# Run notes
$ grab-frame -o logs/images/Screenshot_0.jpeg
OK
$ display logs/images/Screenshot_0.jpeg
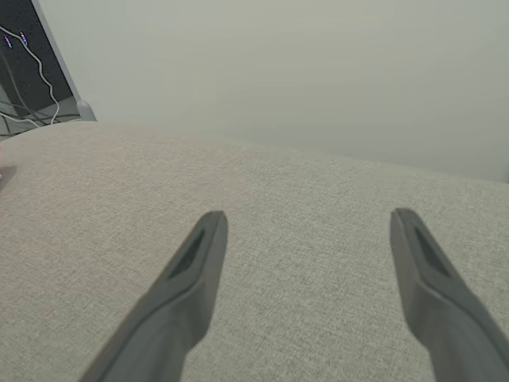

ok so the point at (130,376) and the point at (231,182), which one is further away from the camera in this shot the point at (231,182)
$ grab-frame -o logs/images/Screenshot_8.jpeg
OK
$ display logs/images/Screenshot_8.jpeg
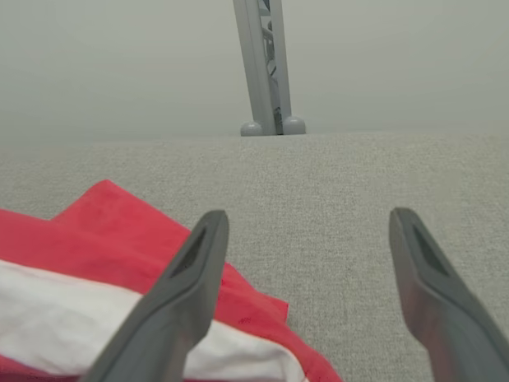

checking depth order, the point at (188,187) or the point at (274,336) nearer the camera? the point at (274,336)
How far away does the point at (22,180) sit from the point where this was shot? 37.9 cm
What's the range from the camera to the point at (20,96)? 73.0 cm
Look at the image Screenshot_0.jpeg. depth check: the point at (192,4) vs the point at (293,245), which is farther the point at (192,4)
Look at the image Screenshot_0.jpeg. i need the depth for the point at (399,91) 56.4 cm
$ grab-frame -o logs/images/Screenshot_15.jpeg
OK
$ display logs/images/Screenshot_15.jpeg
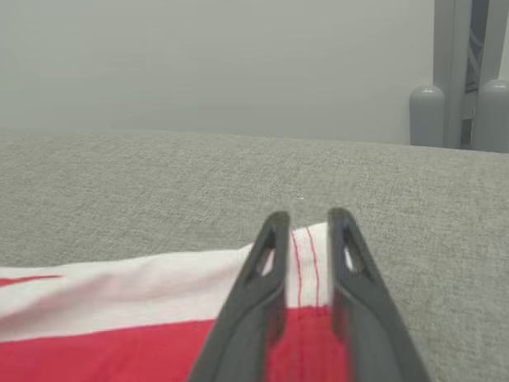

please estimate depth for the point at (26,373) 12.6 cm
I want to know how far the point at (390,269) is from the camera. 13.3 cm
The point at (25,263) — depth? 18.2 cm
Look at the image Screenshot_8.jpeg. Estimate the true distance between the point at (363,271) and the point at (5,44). 70.0 cm
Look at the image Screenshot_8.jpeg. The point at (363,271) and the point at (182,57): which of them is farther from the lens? the point at (182,57)
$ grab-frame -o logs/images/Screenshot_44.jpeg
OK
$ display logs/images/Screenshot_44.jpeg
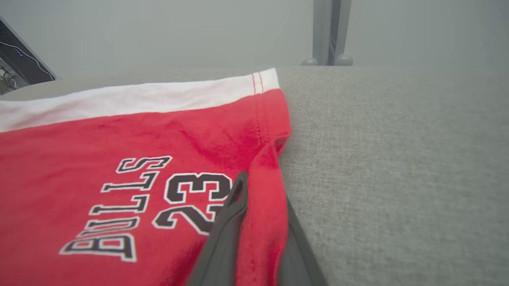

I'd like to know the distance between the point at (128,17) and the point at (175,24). 14.4 cm
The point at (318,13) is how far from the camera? 38.3 cm
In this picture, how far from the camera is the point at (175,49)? 54.4 cm
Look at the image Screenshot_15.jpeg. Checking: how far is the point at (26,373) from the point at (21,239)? 8.8 cm
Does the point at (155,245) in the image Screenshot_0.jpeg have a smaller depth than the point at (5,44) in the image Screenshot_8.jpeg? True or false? true
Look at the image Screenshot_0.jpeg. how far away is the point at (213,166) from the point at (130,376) 31.6 cm
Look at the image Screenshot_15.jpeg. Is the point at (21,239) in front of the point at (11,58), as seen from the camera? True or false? true
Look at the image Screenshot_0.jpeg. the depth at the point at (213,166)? 37.8 cm
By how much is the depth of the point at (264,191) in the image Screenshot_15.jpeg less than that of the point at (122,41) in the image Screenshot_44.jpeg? 39.2 cm
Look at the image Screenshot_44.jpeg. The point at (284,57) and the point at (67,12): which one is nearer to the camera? the point at (284,57)
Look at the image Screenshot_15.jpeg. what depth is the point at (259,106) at 54.2 cm
